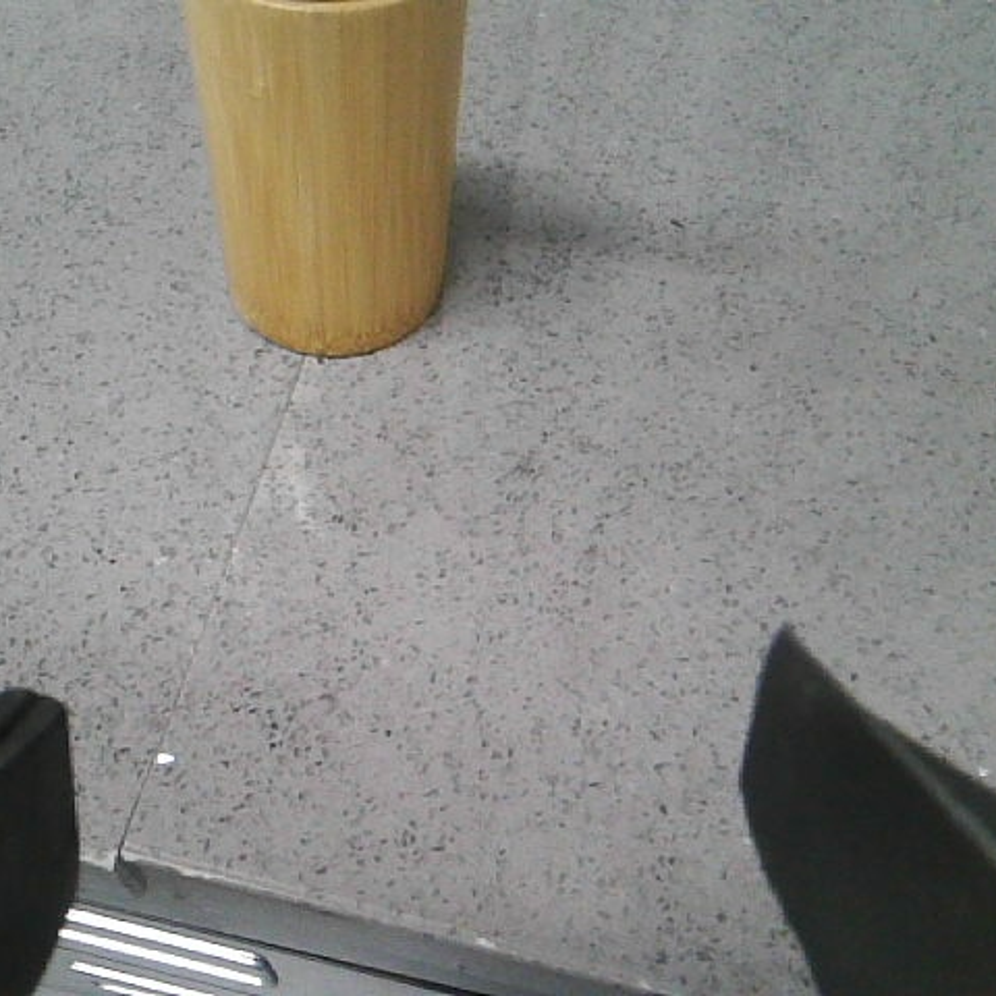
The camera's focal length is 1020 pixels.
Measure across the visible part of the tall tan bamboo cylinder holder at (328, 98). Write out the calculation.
True span ~ 7.5 cm
Edge pixels: (214, 178), (453, 178)
Span in the image = 453 - 214 = 239 px
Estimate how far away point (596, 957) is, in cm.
25.1
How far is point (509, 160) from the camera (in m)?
0.422
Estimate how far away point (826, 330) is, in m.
0.368
